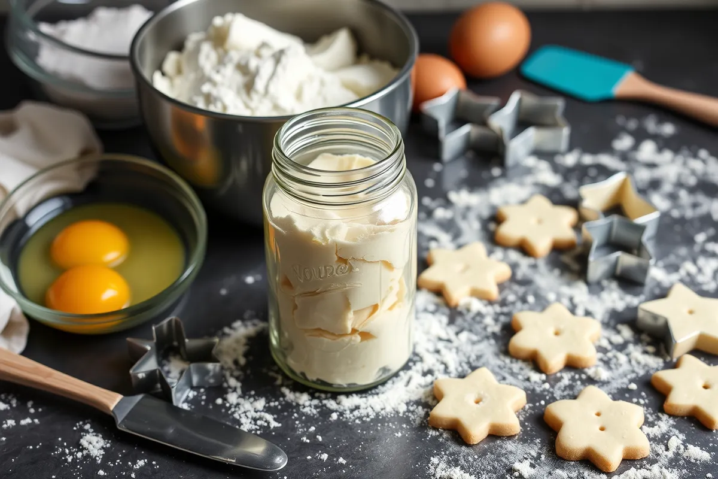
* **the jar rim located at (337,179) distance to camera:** 577 millimetres
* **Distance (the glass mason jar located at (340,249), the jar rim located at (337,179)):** 38 millimetres
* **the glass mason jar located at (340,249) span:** 138 millimetres
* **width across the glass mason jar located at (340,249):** 74 millimetres
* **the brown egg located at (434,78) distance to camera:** 785 millimetres
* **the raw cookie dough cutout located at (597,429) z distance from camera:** 597 millimetres
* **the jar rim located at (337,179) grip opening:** 62 millimetres
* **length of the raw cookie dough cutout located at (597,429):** 55 millimetres
